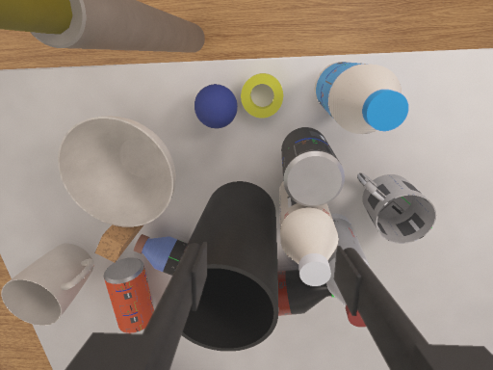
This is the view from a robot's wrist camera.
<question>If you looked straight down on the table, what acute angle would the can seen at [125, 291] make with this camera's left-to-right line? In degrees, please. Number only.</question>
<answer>88</answer>
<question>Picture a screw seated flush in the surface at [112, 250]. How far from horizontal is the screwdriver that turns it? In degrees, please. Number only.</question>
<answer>90</answer>
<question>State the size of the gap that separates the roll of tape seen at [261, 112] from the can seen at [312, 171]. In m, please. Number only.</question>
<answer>0.04</answer>
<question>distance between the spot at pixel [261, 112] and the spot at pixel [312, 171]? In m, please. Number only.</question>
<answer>0.13</answer>
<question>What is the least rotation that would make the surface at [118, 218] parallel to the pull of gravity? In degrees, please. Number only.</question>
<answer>12</answer>
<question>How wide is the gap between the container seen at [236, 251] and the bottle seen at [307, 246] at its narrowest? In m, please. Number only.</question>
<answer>0.01</answer>
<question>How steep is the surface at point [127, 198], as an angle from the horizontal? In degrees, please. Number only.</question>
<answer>54</answer>
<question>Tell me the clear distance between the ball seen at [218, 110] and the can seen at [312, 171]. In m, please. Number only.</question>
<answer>0.08</answer>
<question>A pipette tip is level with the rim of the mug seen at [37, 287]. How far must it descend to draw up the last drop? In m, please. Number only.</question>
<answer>0.10</answer>
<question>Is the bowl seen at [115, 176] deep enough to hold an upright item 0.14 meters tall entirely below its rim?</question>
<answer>Nope</answer>
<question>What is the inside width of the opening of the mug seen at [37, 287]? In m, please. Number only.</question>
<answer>0.09</answer>
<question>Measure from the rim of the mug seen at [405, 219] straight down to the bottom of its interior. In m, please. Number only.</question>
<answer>0.06</answer>
